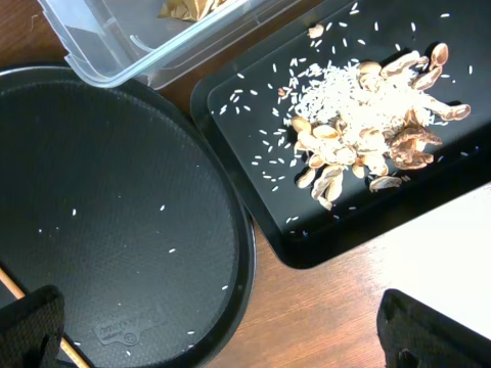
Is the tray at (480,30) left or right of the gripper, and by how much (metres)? Right by 0.211 m.
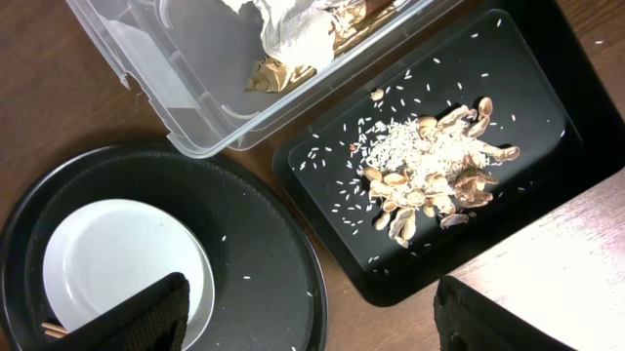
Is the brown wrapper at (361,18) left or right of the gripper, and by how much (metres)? Right by 0.044 m.
